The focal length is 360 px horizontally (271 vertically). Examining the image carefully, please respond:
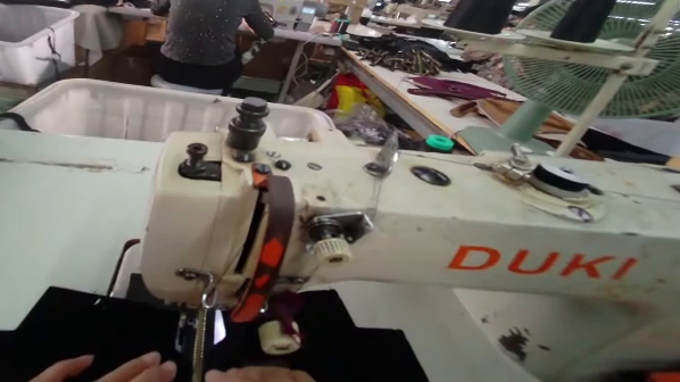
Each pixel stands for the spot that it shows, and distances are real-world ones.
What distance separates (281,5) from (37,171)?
1.680 m

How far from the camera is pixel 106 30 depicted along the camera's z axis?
1290mm

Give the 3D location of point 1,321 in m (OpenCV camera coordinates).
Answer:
(-0.246, 0.130, 0.260)

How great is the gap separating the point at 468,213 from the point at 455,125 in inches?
35.91

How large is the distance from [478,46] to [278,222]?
1.614ft

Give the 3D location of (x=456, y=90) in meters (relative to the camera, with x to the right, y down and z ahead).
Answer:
(0.420, -0.481, 1.358)

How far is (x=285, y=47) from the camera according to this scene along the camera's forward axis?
2016mm

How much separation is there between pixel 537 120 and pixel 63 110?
120.4 cm

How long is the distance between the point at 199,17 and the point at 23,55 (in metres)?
0.675

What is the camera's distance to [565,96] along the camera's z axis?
2.635 ft

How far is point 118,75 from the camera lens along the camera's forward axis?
1771mm

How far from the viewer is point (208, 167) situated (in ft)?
0.541

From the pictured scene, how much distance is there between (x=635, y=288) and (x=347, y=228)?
193 millimetres

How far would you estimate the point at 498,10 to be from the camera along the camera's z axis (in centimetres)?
43.5

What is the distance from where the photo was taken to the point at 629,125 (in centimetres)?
224.4

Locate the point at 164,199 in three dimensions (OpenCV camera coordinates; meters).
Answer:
(-0.077, 0.008, 0.154)

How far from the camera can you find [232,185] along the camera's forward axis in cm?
16.4

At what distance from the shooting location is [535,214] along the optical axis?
0.228 m
